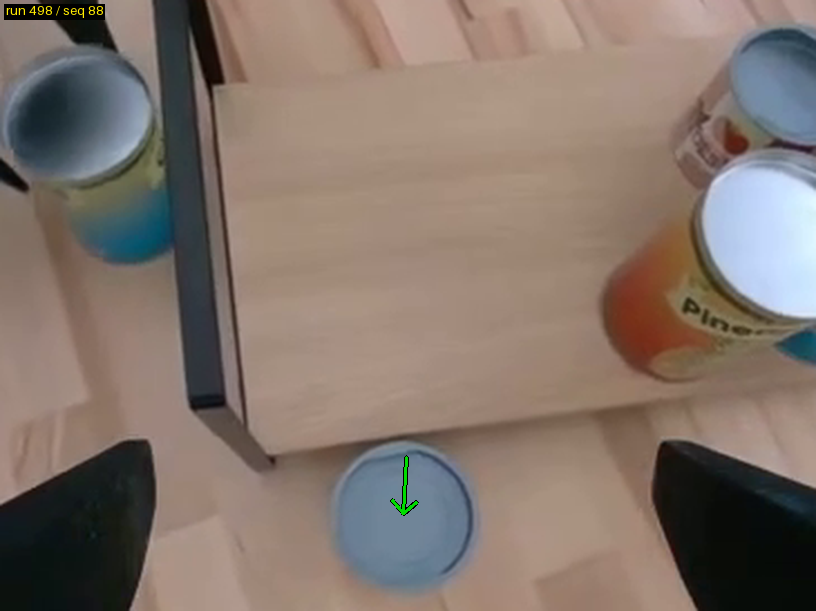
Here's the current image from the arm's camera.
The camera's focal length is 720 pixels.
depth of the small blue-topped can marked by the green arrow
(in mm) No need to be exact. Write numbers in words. three hundred twenty-four millimetres
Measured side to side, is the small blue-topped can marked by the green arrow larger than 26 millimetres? yes
